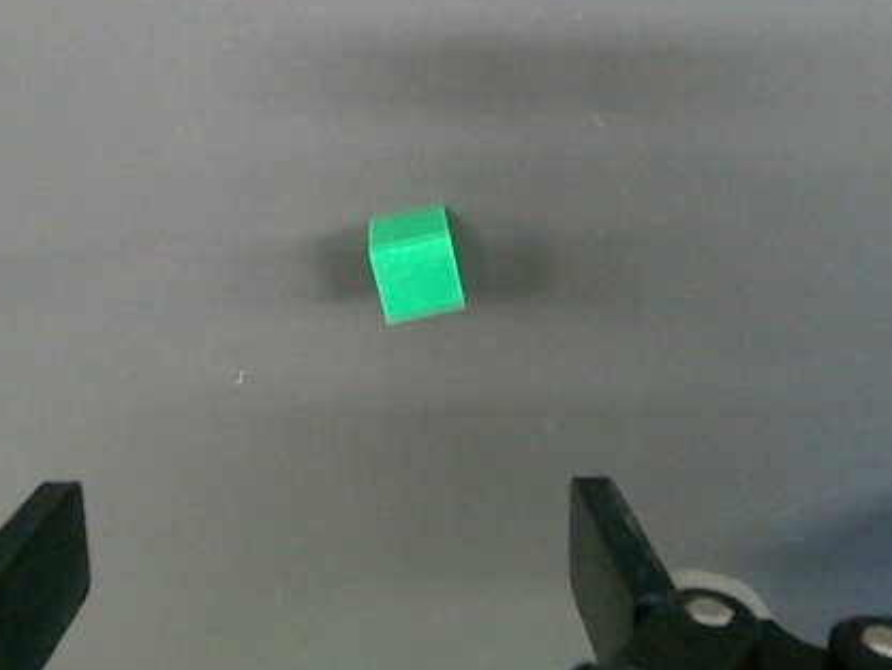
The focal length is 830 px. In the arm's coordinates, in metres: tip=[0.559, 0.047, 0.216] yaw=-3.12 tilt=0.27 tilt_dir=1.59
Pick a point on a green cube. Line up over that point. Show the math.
Green cube: pixel (411, 253)
Where the gripper would land: (359, 184)
Error right in the picture ≈ 0.023 m
Error up in the picture ≈ -0.019 m
Picture right, in the arm's axes = (cos(yaw), sin(yaw)) = (cos(-3.12), sin(-3.12)) = (-1.000, -0.022)
Picture up, in the arm's axes = (-sin(yaw), cos(yaw)) = (0.022, -1.000)
Move = error right × picture right + error up × picture up = 0.023 × (-1.000, -0.022) + (-0.019) × (0.022, -1.000) = (-0.023, 0.018) m
Goal = tip + move = (0.559, 0.047) + (-0.023, 0.018) = (0.536, 0.065) m
Distance to move = √((-0.023)² + 0.018²) = 0.029 m
Lined up before moving (within 0.02 m)? 0.029 ≥ 0.02, so no
